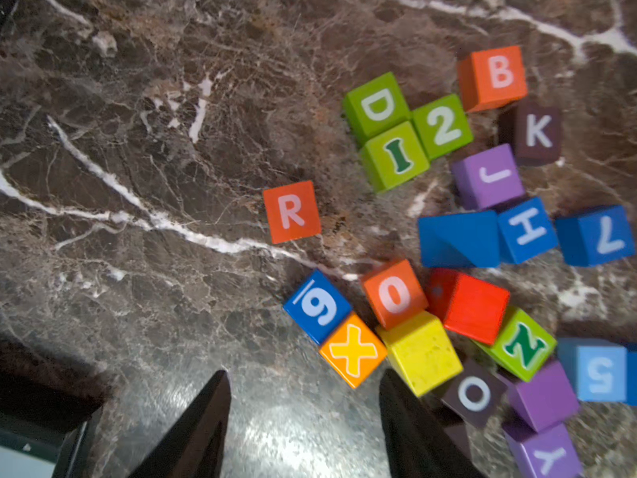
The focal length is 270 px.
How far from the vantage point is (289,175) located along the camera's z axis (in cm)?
16.8

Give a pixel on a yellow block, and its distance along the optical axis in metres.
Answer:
(419,351), 0.145 metres

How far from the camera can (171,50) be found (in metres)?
0.16

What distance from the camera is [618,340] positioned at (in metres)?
0.19

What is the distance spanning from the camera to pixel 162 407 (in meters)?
0.16

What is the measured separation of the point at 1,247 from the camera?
5.99 inches

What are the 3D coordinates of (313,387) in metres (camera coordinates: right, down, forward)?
(-0.004, 0.086, 0.170)

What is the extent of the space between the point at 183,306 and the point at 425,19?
23.1 centimetres

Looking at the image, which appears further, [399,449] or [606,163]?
[606,163]

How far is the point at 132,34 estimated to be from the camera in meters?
0.16

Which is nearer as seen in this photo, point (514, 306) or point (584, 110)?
point (514, 306)

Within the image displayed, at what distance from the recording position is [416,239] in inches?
6.90

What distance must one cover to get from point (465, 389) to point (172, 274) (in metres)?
0.18

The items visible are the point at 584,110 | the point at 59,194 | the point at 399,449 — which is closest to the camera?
the point at 399,449

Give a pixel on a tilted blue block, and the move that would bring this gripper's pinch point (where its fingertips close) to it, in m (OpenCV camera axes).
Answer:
(459,240), offset (0.087, -0.047, 0.064)

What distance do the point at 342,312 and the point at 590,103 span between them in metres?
0.21

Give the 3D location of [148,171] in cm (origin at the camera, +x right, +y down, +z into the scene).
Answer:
(-10.6, -4.0, 16.0)

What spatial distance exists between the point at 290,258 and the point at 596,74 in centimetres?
23.2

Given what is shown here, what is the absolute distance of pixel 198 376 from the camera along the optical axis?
0.536 feet
